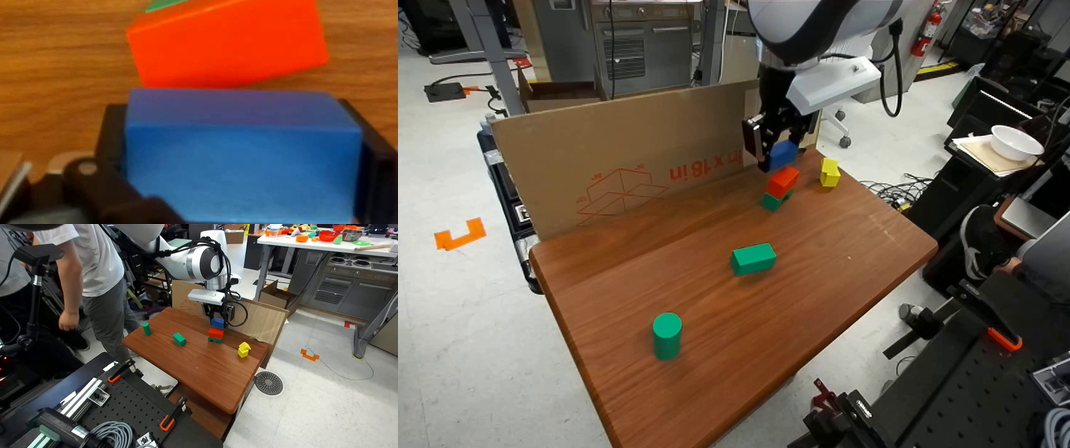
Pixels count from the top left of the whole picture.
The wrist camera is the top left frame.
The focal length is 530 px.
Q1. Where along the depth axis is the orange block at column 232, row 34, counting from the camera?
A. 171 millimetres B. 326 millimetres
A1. A

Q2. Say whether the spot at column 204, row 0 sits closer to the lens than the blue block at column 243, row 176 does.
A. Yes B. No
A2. B

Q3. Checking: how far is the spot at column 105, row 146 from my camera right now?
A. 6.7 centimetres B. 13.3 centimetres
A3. B

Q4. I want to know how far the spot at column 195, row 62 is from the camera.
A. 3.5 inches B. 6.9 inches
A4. B

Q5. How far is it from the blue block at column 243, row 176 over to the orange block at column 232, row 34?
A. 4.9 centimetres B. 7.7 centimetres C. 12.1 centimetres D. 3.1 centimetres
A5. A

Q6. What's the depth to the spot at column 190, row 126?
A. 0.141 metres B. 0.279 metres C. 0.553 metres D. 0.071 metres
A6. A

